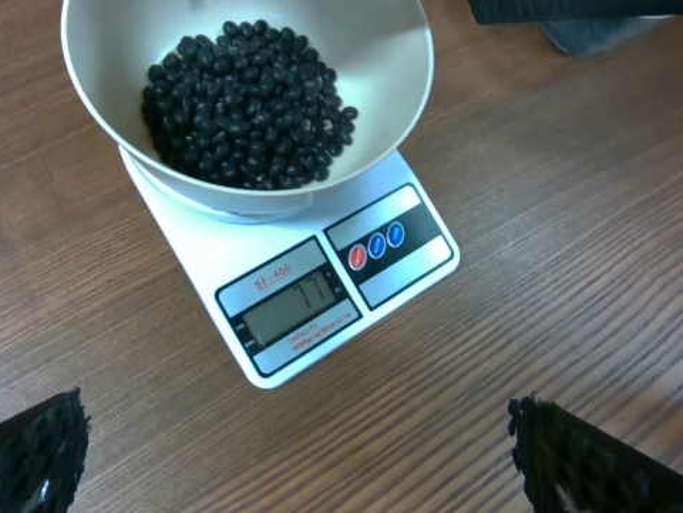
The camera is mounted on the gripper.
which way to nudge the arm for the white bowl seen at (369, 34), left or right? Right, that's it.
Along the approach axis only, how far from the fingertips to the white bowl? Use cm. Close to 21.9 cm.
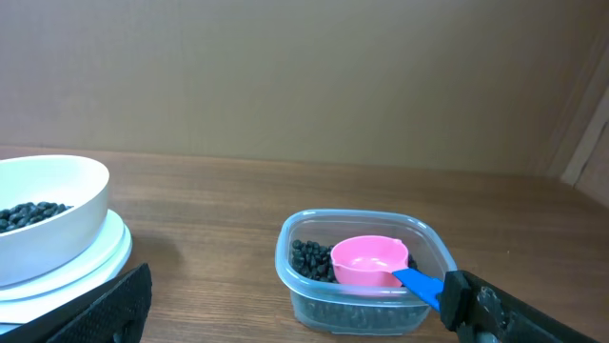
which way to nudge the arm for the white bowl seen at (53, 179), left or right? Left, that's it.
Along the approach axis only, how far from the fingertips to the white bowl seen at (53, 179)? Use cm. Close to 25.0 cm.
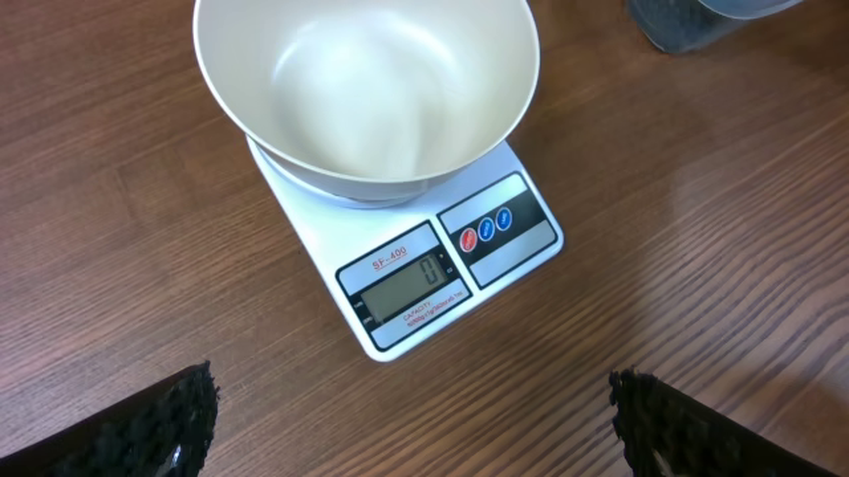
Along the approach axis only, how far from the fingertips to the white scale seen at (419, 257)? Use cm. Close to 16.3 cm.
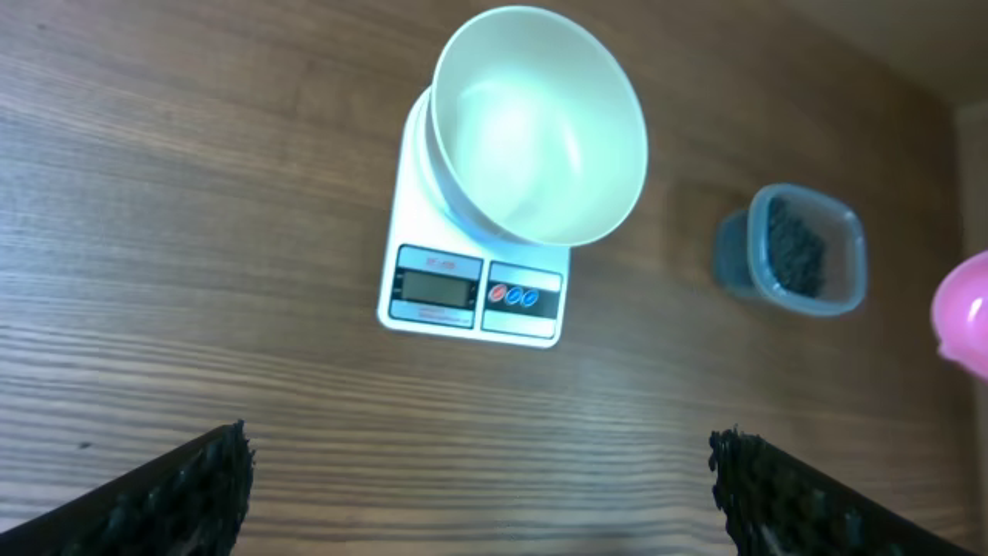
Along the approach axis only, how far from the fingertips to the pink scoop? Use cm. Close to 15.9 cm.
